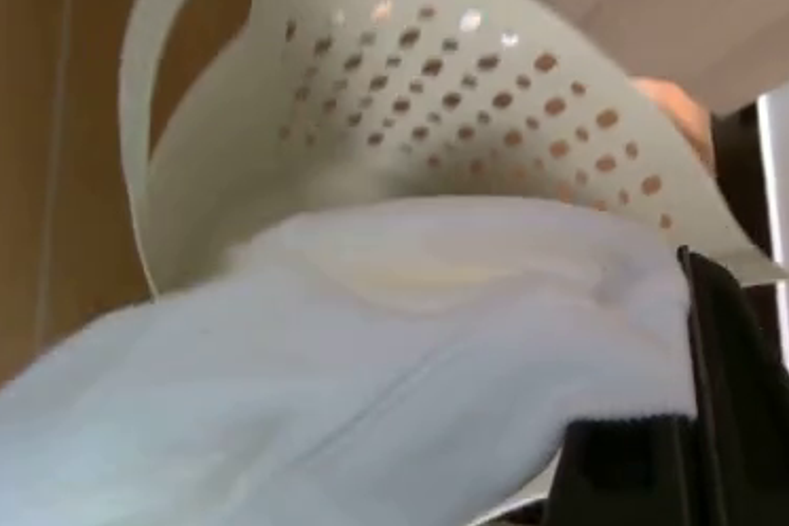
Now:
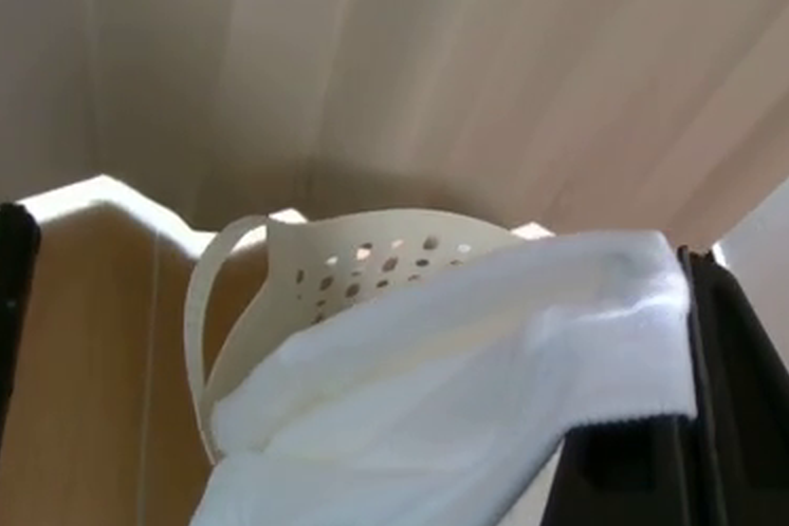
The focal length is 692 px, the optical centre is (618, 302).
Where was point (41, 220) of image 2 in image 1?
out of view
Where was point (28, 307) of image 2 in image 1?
out of view
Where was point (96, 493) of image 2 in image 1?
[14, 173]
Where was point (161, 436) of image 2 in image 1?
[102, 117]
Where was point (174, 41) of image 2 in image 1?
out of view
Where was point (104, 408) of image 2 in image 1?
[22, 64]
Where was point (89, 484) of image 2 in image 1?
[5, 161]
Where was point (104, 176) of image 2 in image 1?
out of view
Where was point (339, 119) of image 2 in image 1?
out of view
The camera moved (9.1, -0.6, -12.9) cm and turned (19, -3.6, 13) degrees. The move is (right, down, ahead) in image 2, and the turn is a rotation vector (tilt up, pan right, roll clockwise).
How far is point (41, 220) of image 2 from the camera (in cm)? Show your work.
Match in image 1: out of view, so can't triangulate
Depth by eye ~ 78.2 cm
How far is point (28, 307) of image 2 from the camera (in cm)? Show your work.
Match in image 1: out of view, so can't triangulate
Depth by eye ~ 71.9 cm
